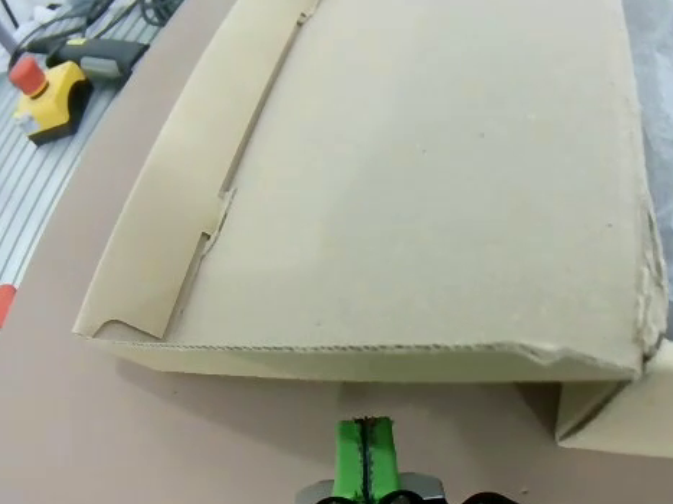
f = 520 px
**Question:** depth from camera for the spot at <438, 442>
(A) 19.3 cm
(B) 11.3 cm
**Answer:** A

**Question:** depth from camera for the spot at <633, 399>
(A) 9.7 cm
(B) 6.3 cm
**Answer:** A

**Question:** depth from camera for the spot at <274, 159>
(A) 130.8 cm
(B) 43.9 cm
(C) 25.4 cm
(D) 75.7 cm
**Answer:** C

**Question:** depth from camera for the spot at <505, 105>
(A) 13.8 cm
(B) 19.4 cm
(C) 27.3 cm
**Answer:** A

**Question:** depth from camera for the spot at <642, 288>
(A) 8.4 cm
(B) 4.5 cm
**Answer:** A

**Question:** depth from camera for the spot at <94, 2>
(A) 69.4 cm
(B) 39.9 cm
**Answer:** A

